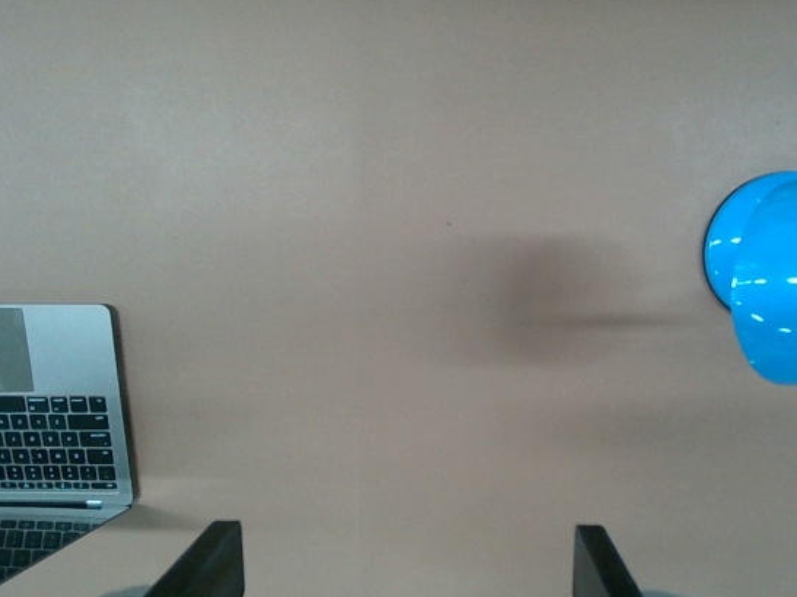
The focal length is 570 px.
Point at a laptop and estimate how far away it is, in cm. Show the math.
Position in the image: (56, 445)
Endpoints: (57, 305), (57, 549)
Size in pixels = 549 - 305 = 244 px
Actual size ≈ 22.5 cm
Depth = focal length × actual size / size in pixels = 570 × 22.5 / 244 = 52.6 cm
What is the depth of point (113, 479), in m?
0.574
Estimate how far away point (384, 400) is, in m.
0.564
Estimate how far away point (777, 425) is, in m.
0.566
